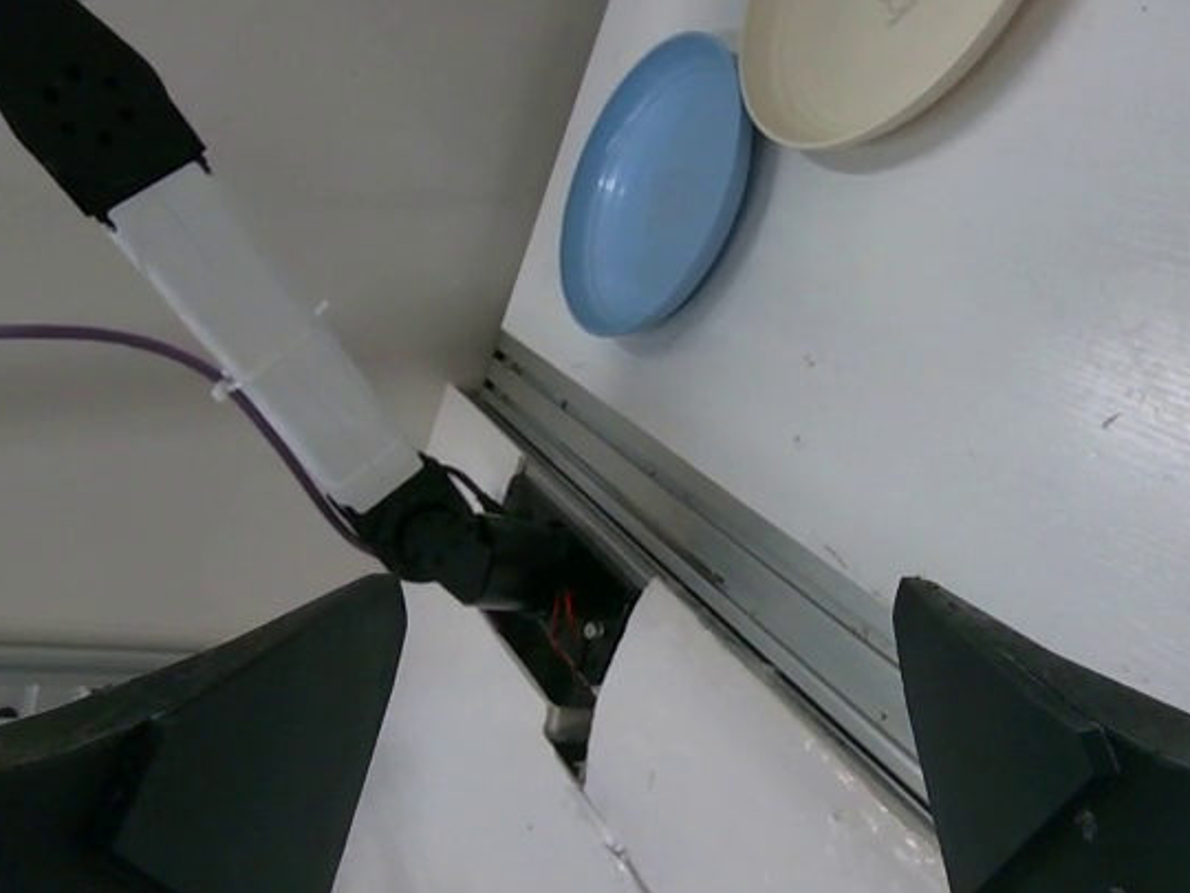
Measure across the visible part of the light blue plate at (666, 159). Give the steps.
Physical span ≈ 19.7 cm
Opposite edges: (608, 336), (709, 35)
Apparent span = √((709 - 608)² + (336 - 35)²) = 317 px
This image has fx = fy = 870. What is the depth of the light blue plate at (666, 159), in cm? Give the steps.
Distance from the camera = focal length · physical span / apparent span = 870 · 19.7 / 317 = 54.1 cm
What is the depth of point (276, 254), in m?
0.70
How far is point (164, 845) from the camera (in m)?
0.08
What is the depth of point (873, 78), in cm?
43.5
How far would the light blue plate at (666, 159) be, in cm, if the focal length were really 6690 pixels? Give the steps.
Distance from the camera = focal length · physical span / apparent span = 6690 · 19.7 / 317 = 415.8 cm
